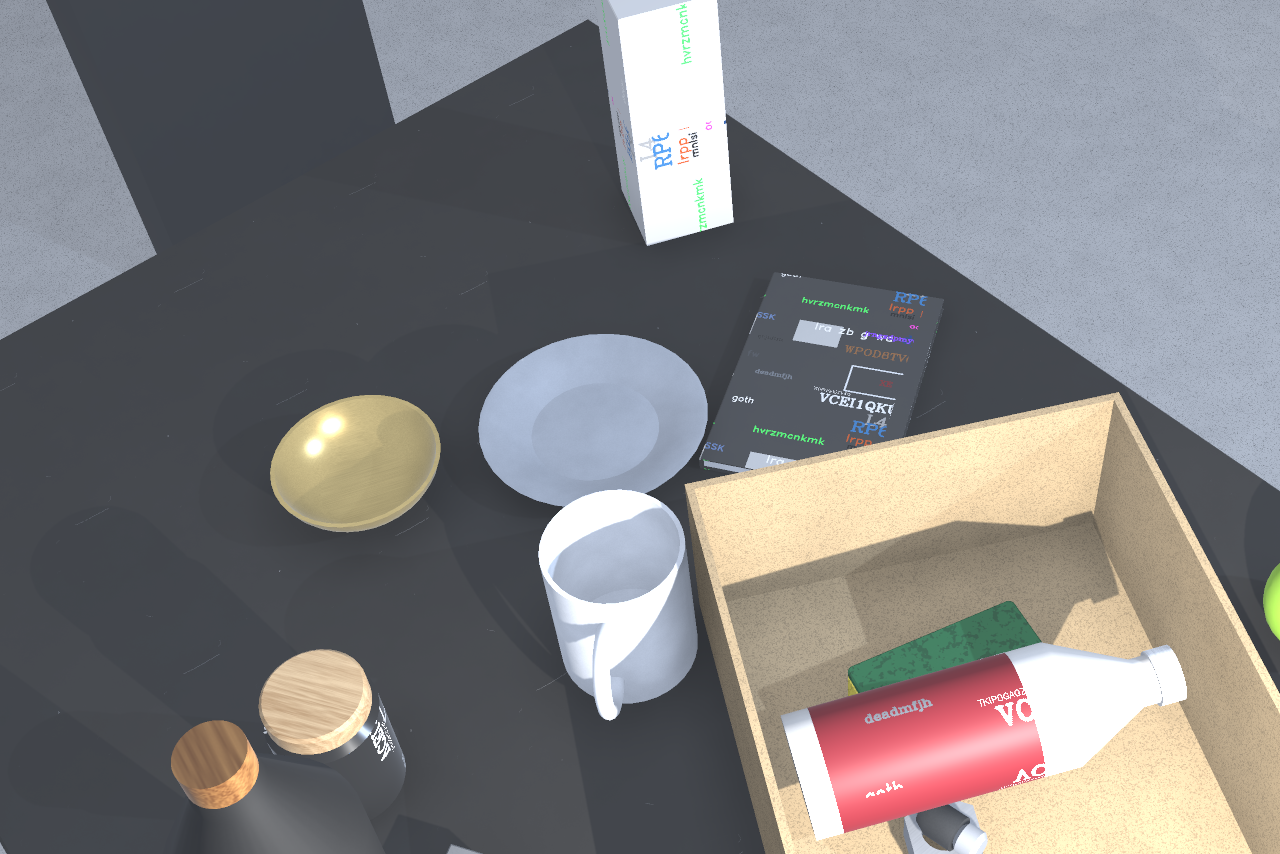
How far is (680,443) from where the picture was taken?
3.619 feet

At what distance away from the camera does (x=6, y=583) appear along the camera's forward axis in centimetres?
109.9

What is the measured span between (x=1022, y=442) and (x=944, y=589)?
0.11 m

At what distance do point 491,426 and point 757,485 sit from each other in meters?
0.25

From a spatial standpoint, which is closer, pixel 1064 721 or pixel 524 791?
pixel 1064 721

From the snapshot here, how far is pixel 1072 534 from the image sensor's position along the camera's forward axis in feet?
3.40

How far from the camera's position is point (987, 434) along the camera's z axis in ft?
3.13

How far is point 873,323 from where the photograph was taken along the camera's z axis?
116.4 centimetres

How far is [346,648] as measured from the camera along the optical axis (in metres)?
1.04

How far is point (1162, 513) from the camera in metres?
0.91

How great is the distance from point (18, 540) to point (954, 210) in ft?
5.99

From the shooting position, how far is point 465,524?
1093 mm

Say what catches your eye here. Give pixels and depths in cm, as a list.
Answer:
- bowl (356, 463): 113.3 cm
- jar (334, 723): 88.6 cm

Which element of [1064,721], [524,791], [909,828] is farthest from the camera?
[524,791]

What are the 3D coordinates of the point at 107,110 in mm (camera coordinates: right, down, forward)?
(-783, -465, 2403)

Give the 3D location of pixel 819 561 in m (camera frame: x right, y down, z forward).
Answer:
(0.111, 0.083, 1.015)

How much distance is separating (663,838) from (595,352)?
1.232ft

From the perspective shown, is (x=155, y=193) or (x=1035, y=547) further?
(x=155, y=193)
